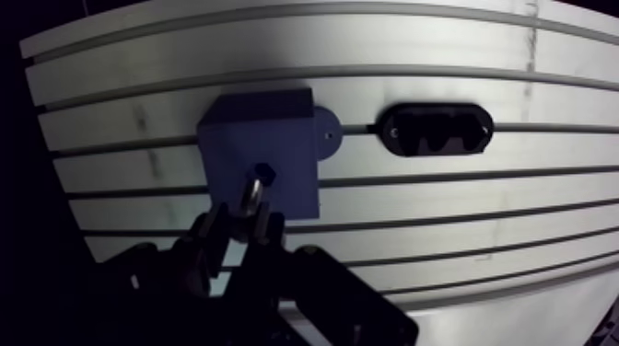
**Which is more close to camera, the spot at (487, 155) or the spot at (498, 318)?
A: the spot at (498, 318) B: the spot at (487, 155)**
B

**Where along the depth axis is the spot at (528, 202), counting from the camera?
A: 327 mm B: 228 mm**
A

**Estimate depth: the spot at (310, 136).
A: 494 mm B: 142 mm C: 326 mm D: 216 mm**
D

**Where along the depth axis is the spot at (487, 53), counting from the camera?
A: 155 mm B: 252 mm C: 95 mm**
B

**Farther one, the spot at (533, 278) or the spot at (275, 189)?
A: the spot at (275, 189) B: the spot at (533, 278)**
B

**Please compute the straight-line distance between the spot at (310, 136) and the spot at (498, 318).
A: 243 mm B: 399 mm**
B

